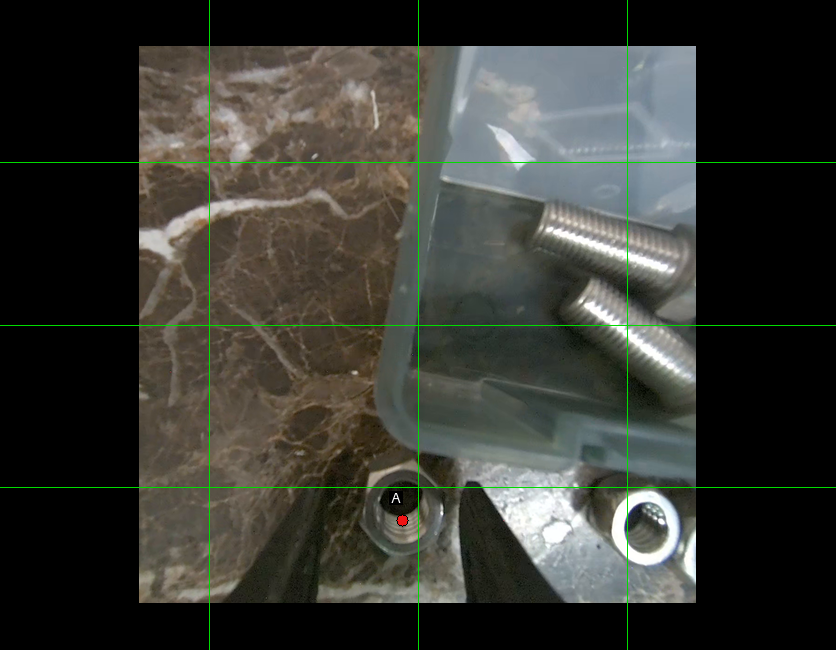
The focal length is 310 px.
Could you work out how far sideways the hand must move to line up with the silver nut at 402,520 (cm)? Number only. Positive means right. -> 0.4
